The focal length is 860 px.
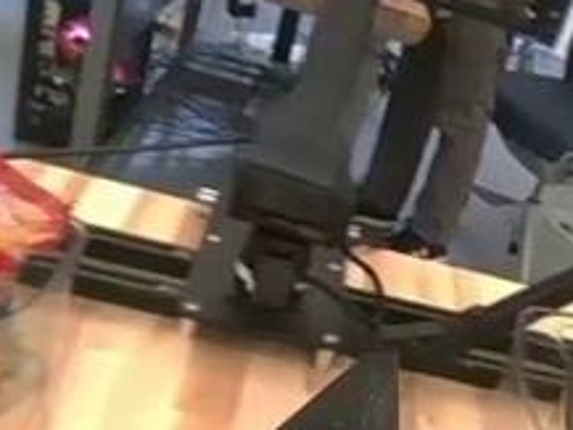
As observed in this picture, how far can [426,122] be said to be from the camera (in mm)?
2438

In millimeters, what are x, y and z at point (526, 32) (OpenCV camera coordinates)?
(551, -418, 1913)

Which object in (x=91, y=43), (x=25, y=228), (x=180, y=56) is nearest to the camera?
(x=25, y=228)

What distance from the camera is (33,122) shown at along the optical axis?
2.724 m

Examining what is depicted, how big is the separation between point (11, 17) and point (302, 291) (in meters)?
3.357

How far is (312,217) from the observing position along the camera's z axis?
2.014 feet

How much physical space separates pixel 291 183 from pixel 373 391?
515 millimetres

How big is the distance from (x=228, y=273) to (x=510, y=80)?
214.5cm

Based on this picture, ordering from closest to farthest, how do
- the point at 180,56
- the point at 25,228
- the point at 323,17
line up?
the point at 25,228
the point at 323,17
the point at 180,56

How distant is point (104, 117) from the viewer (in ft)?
7.602

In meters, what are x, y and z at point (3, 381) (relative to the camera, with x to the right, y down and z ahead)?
(-0.166, 0.100, 0.538)

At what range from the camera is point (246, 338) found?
0.672 meters

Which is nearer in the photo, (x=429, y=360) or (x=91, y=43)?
(x=429, y=360)

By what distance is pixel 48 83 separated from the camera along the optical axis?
2652 millimetres

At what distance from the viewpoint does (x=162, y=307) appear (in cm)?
67.5

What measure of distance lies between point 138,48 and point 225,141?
407 mm

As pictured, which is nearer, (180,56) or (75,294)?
(75,294)

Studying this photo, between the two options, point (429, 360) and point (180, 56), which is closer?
point (429, 360)

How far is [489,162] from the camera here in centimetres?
315.3

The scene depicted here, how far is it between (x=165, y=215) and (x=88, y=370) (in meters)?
0.225

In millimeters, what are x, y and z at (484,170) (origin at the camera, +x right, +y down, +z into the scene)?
(735, -167, 3104)

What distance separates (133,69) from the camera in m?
2.716

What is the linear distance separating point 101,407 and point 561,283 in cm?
34.7
